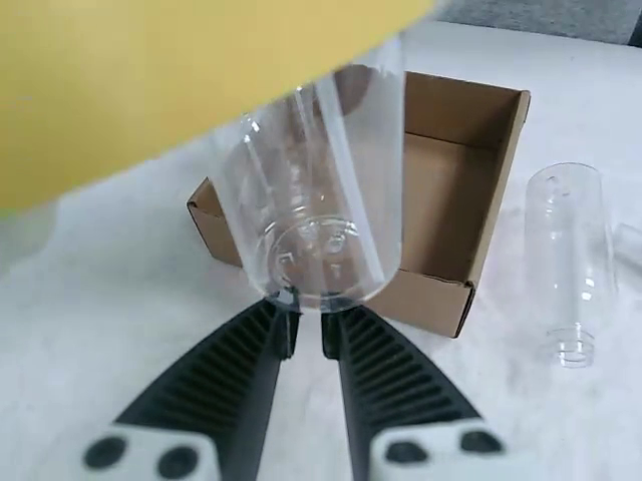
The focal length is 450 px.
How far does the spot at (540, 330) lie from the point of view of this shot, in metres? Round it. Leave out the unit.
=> 0.27
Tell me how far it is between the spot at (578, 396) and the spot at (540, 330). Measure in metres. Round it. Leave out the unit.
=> 0.04
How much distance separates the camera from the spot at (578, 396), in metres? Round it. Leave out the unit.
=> 0.24
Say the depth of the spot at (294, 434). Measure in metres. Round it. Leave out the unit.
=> 0.23
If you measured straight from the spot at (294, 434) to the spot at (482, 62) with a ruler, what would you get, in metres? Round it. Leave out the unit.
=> 0.41
